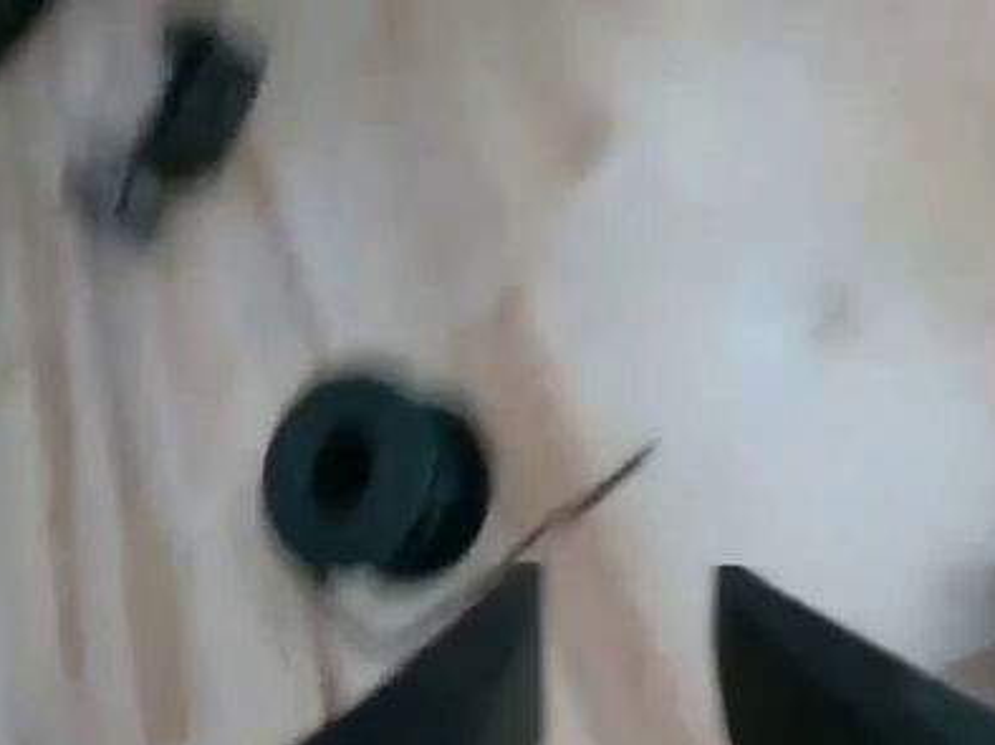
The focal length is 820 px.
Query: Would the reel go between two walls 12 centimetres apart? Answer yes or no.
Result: yes
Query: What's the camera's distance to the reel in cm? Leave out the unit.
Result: 24.0
